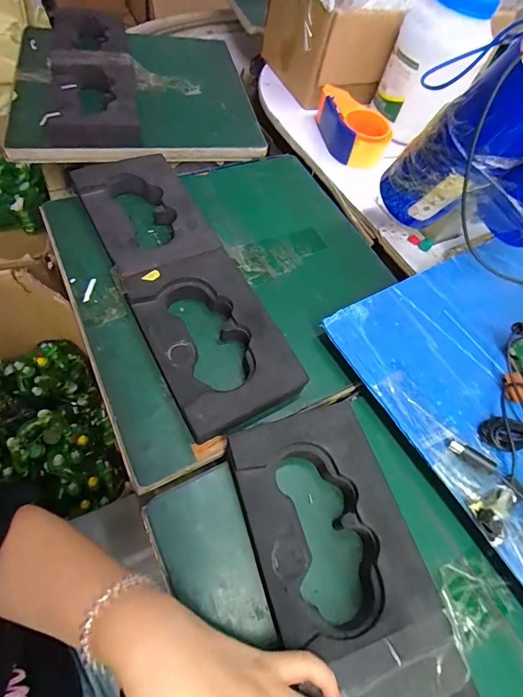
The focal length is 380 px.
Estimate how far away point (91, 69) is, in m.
0.652
